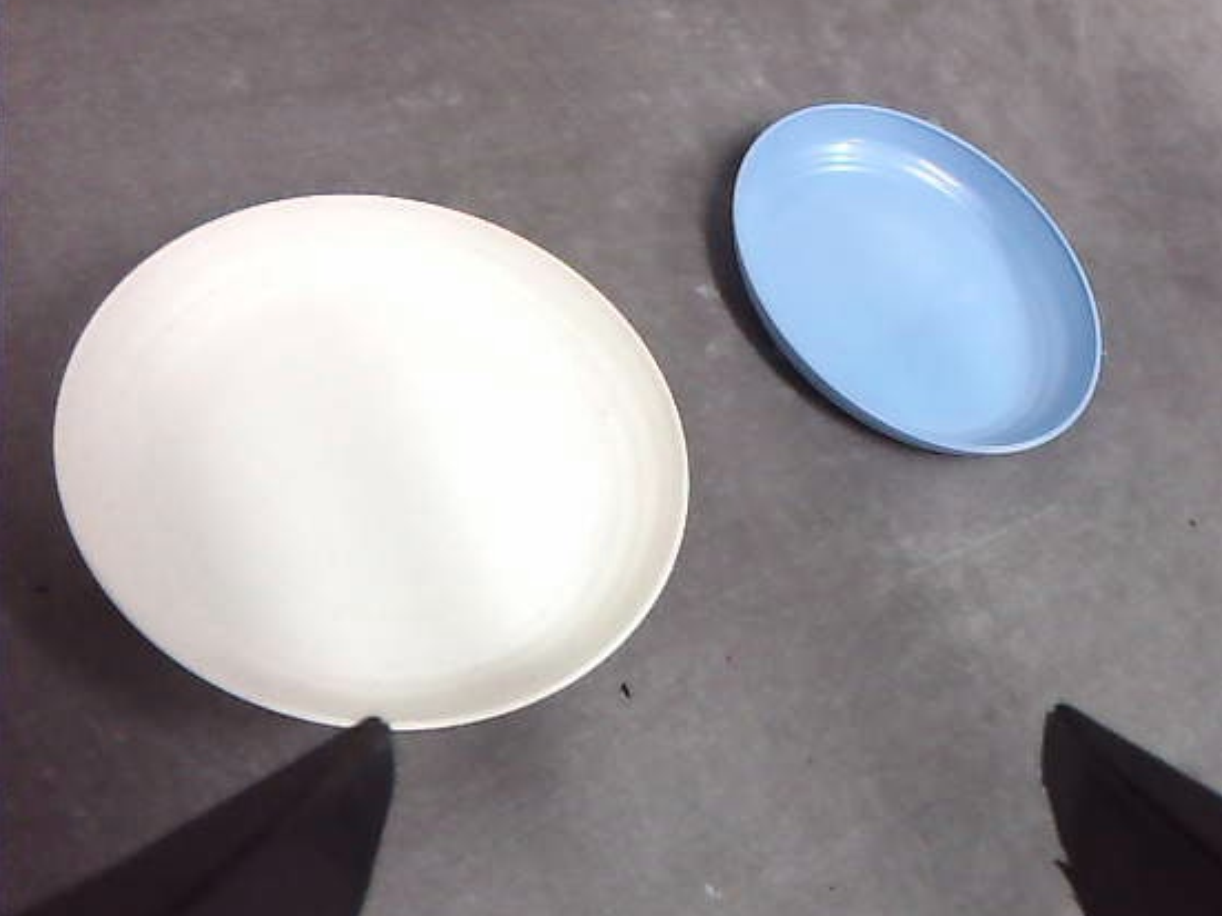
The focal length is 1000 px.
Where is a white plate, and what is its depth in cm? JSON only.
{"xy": [373, 451], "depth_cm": 35.9}
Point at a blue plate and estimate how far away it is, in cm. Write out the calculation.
Pixel: (910, 273)
Opposite edges: (764, 131), (1062, 429)
Span in the image = √((1062 - 764)² + (429 - 131)²) = 421 px
Physical span ≈ 20.0 cm
Depth = focal length × physical span / span in the image = 1000 × 20.0 / 421 = 47.5 cm
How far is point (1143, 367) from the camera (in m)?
0.553
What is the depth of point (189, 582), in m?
0.310
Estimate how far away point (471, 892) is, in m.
0.311
